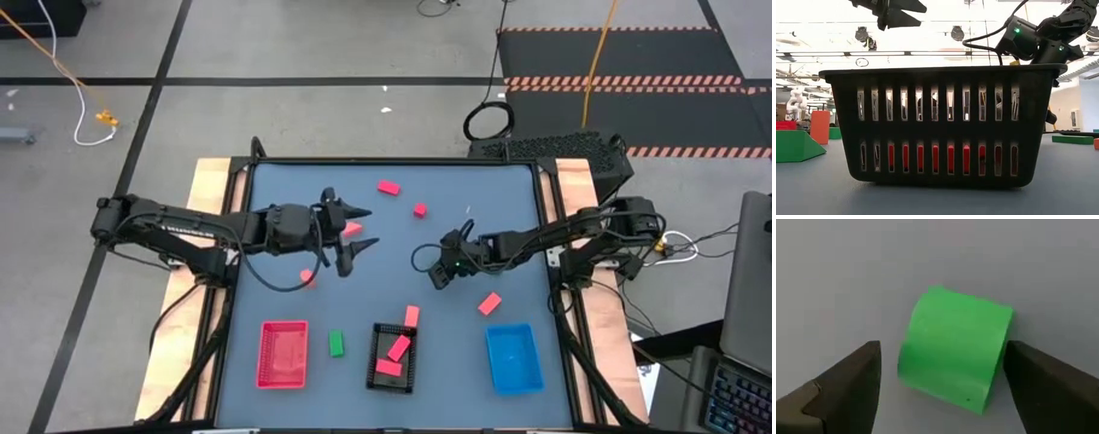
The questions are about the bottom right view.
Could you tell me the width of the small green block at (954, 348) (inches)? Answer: about 1.2 inches
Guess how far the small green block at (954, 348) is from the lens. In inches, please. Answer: about 3.8 inches
